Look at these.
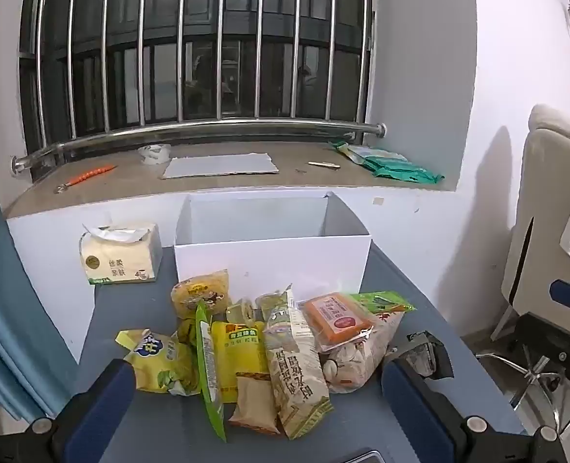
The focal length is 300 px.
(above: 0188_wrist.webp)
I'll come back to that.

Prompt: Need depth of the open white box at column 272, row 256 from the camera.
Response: 41.1 cm.

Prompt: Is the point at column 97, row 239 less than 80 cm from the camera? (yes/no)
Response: Yes.

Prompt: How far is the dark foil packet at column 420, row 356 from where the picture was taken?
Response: 30.3 cm.

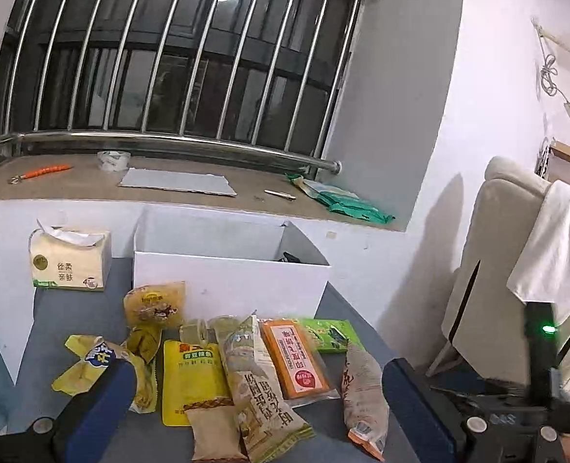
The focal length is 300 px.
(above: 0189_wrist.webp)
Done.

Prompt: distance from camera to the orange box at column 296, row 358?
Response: 35.8 cm.

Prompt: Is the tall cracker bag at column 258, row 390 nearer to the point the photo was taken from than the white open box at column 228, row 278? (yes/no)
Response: Yes.

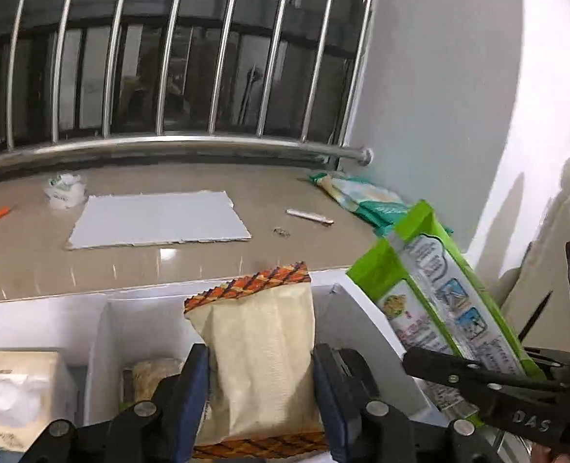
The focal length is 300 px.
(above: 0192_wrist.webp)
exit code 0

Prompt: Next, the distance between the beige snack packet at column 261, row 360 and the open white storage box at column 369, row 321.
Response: 24.7 cm.

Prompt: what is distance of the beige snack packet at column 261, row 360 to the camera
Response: 10.3 cm.

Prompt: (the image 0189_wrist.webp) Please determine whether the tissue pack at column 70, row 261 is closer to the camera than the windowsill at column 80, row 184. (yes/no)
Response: Yes.

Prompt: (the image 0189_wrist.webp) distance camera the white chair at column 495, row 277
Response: 66.1 cm.

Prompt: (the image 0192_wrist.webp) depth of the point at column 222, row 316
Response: 11.2 cm.

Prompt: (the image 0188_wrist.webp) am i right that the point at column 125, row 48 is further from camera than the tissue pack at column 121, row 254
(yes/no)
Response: Yes.

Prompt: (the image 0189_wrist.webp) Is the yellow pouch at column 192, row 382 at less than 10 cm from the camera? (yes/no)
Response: No.

